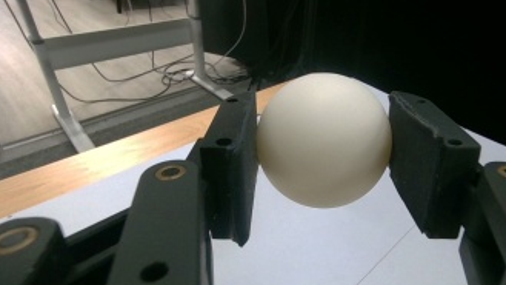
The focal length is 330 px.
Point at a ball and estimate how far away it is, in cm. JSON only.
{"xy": [323, 139], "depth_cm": 10.3}
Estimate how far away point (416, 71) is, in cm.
133.5
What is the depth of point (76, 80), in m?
2.060
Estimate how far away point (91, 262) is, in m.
0.068
